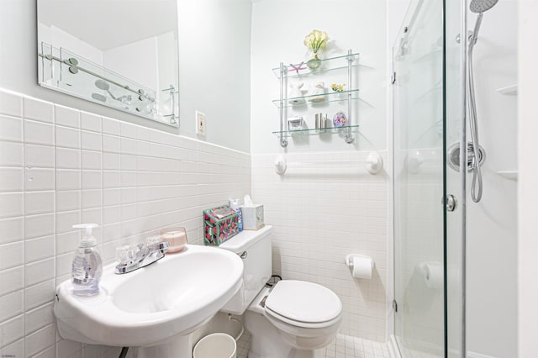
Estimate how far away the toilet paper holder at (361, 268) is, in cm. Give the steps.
Endpoints: (345, 263), (374, 263)
Real size ≈ 18.1 cm
Apparent size = 374 - 345 = 29 px
Focal length ≈ 210 px
Distance = focal length * real size / apparent size = 210 * 18.1 / 29 = 131.1 cm
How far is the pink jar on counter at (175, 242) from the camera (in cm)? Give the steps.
Endpoints: (173, 227), (173, 253)
Real size ≈ 9.9 cm
Apparent size = 253 - 227 = 26 px
Distance = focal length * real size / apparent size = 210 * 9.9 / 26 = 80.0 cm
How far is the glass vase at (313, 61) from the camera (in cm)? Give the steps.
Endpoints: (314, 52), (314, 71)
Real size ≈ 13.3 cm
Apparent size = 71 - 52 = 19 px
Distance = focal length * real size / apparent size = 210 * 13.3 / 19 = 147.0 cm
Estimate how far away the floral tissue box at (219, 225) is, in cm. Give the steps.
Endpoints: (219, 206), (219, 245)
Real size ≈ 20.0 cm
Apparent size = 245 - 206 = 39 px
Distance = focal length * real size / apparent size = 210 * 20.0 / 39 = 107.7 cm
